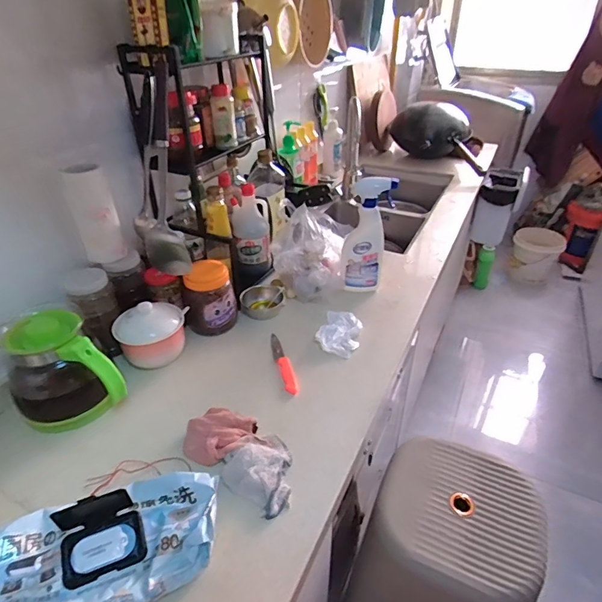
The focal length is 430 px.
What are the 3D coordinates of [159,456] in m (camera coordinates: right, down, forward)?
(-0.229, 0.252, 0.692)

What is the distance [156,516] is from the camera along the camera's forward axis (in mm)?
563

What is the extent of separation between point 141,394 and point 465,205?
51.81 inches

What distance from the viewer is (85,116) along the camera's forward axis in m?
0.847

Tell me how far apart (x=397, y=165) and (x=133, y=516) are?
2019 millimetres

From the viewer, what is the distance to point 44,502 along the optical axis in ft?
2.025

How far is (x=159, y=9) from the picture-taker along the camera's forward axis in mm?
728

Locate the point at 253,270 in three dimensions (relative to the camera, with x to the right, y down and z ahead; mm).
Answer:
(-116, -74, 1040)

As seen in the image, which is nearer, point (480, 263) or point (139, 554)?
point (139, 554)

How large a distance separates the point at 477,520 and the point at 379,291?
51.9cm

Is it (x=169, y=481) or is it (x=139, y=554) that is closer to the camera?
(x=139, y=554)

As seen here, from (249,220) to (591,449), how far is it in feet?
5.322

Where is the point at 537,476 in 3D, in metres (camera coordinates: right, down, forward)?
(0.882, 0.655, 1.594)

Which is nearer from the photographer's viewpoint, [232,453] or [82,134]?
[232,453]

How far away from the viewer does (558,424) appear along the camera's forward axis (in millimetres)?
1791

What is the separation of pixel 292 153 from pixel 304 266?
0.491 m

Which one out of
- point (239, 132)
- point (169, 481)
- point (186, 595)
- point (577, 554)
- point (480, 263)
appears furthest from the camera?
point (480, 263)

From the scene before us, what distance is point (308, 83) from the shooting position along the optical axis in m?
1.539

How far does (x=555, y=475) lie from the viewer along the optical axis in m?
1.594

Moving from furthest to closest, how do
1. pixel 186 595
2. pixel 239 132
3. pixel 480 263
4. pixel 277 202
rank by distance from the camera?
pixel 480 263 > pixel 277 202 > pixel 239 132 > pixel 186 595

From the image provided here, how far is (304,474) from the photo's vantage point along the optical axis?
634 mm

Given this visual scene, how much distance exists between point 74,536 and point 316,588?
1.758 ft

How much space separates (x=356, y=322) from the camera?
926mm
